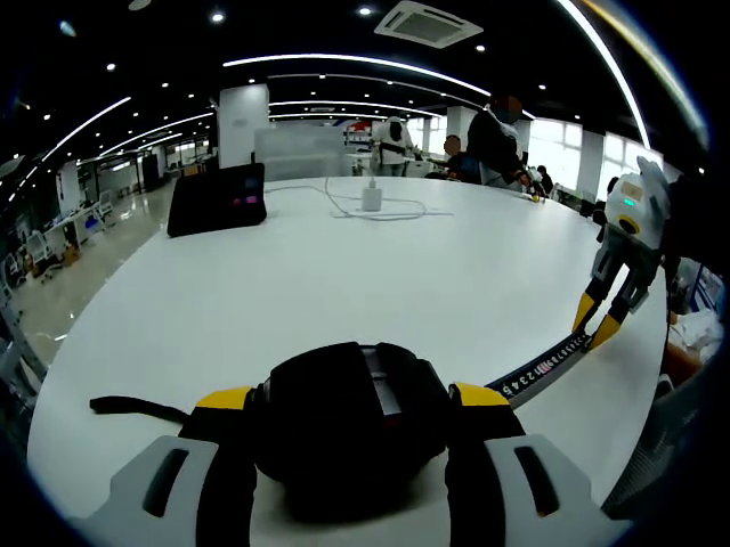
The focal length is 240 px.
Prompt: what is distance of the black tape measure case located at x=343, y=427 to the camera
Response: 6 cm

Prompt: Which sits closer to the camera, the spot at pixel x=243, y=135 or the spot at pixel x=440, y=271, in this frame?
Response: The spot at pixel x=440, y=271

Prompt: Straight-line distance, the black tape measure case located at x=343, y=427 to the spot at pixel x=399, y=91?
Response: 664 cm

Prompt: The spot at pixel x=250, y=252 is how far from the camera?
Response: 35 cm

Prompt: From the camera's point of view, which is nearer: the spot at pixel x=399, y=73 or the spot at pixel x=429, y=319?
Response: The spot at pixel x=429, y=319

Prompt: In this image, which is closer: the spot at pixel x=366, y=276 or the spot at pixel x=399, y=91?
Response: The spot at pixel x=366, y=276

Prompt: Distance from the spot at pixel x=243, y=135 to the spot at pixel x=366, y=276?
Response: 491 cm

